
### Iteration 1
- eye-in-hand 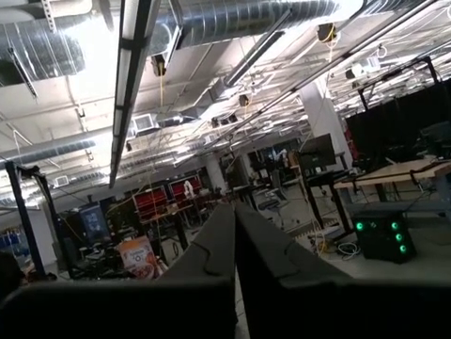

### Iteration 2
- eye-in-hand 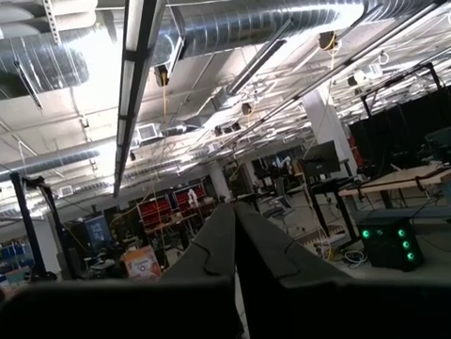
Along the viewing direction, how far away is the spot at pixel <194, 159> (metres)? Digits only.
5.43
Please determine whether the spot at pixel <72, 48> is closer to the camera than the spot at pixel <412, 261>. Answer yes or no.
Yes.
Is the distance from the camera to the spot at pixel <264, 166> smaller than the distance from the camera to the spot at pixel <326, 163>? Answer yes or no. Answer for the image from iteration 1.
No.
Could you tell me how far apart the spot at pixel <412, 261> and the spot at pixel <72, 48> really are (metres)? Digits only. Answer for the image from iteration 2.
3.66
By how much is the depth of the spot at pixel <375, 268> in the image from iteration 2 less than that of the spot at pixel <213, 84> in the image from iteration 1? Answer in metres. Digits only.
1.41
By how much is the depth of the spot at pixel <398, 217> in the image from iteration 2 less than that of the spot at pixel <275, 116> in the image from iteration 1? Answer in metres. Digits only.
2.18
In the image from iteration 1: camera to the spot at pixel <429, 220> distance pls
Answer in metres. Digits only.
3.65
